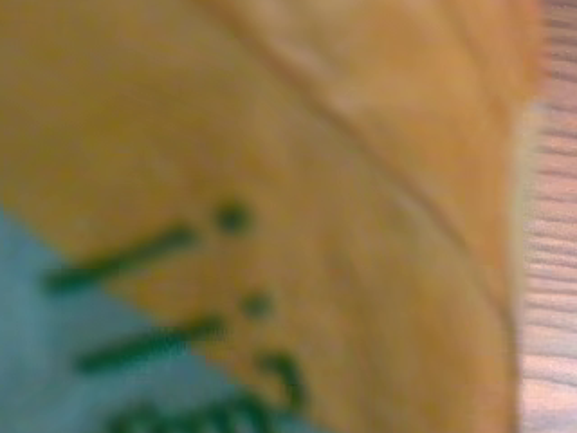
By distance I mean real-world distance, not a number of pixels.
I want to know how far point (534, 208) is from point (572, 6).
4.6 centimeters
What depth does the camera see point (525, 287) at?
16.0 centimeters
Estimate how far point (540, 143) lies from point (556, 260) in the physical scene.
3.6 centimeters
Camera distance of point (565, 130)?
14.0 centimeters
